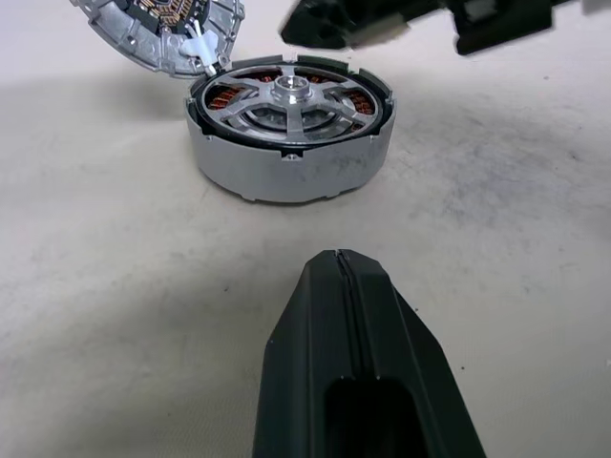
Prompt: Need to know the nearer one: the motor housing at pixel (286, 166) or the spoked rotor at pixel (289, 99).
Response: motor housing

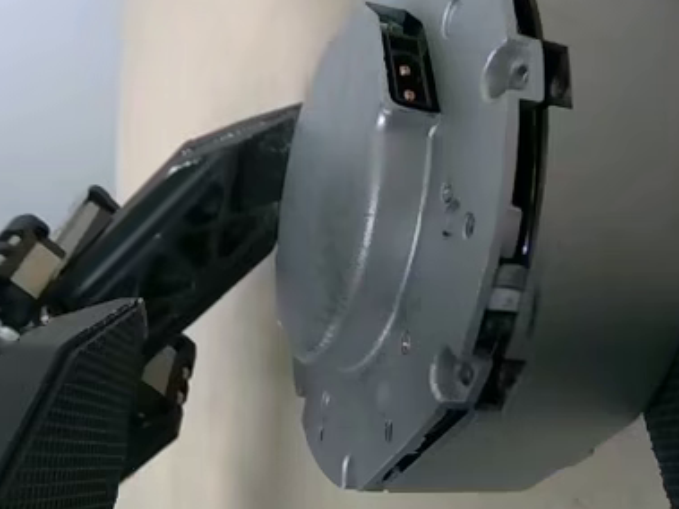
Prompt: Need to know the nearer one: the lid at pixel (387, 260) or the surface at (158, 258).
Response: lid at pixel (387, 260)

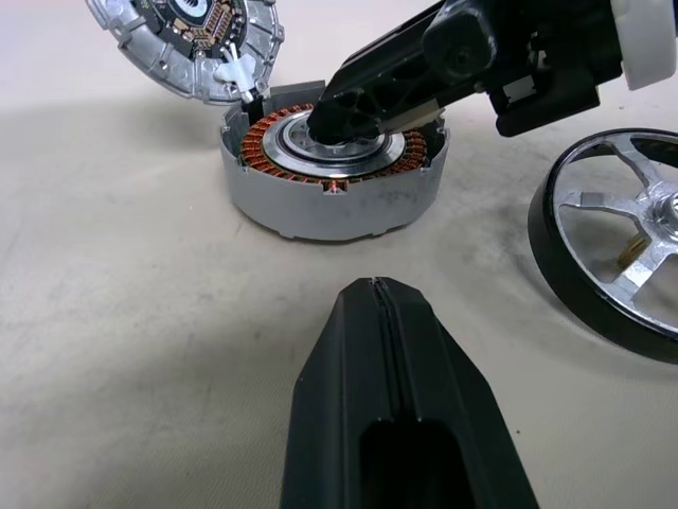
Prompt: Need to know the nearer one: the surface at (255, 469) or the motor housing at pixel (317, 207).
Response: surface at (255, 469)

